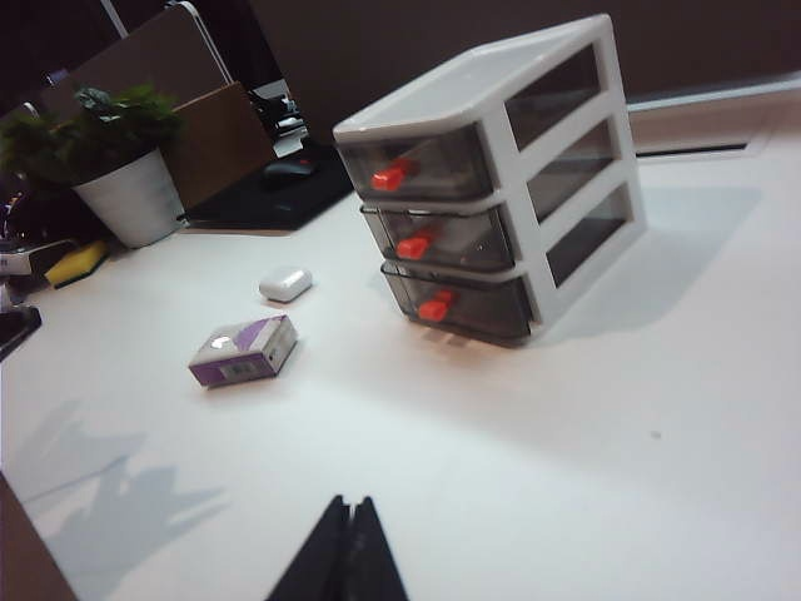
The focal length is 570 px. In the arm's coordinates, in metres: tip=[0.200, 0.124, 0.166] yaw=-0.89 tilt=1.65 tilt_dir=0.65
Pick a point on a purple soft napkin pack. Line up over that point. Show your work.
Purple soft napkin pack: pixel (244, 352)
Going straight down, the gripper lands: below the image
Offset right in the image ≈ -0.175 m
Offset up in the image ≈ 0.319 m
Image right, in the arm's axes = (cos(yaw), sin(yaw)) = (cos(-0.89), sin(-0.89)) = (0.629, -0.777)
Image up, in the arm's axes = (-sin(yaw), cos(yaw)) = (0.777, 0.629)
Move = offset right × image right + offset up × image up = -0.175 × (0.629, -0.777) + 0.319 × (0.777, 0.629) = (0.138, 0.337) m
New position = tip + move = (0.200, 0.124) + (0.138, 0.337) = (0.338, 0.461) m
Distance to move = √(0.138² + 0.337²) = 0.364 m
Lined up before moving (within 0.02 m)? 0.364 ≥ 0.02, so no
